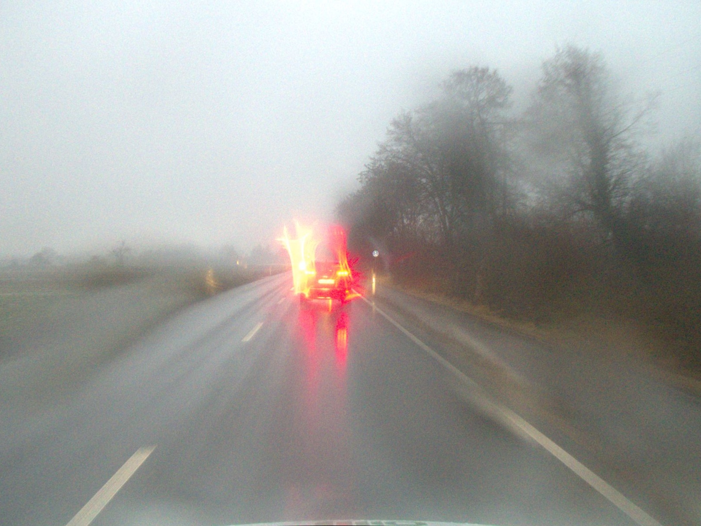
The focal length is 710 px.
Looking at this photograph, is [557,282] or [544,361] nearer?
[544,361]

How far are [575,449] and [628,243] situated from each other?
28632mm

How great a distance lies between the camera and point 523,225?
75.8 ft

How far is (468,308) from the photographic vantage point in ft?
89.9

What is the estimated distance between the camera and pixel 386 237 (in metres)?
76.5

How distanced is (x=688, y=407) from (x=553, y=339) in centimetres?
889

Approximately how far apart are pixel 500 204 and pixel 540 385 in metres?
37.3

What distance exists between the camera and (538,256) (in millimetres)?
23360

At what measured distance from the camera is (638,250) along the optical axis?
33.1 meters

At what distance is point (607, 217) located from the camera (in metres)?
32.1

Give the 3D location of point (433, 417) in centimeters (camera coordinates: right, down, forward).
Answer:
(83, 149, 717)

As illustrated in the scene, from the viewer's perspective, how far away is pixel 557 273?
23.4 meters

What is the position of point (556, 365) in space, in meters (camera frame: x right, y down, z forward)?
(3.59, 1.70, 12.44)

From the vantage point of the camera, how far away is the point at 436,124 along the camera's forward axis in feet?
157

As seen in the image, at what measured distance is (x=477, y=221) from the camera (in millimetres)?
47305

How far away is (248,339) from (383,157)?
4813cm

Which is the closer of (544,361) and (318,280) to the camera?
(544,361)

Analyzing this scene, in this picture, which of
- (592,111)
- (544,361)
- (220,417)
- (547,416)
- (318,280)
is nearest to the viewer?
(220,417)

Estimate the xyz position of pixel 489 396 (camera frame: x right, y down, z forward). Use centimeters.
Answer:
(167, 153, 858)

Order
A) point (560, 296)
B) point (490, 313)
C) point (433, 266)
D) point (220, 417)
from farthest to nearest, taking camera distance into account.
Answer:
point (433, 266), point (490, 313), point (560, 296), point (220, 417)

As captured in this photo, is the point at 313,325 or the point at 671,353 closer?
the point at 671,353

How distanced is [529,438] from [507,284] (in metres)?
21.4

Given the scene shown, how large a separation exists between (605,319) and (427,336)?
4.62m
